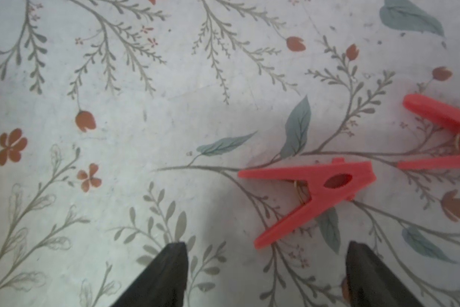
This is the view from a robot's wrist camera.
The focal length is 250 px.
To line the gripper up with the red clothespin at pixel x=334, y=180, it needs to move 29 mm right.
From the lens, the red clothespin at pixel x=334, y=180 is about 106 mm away.
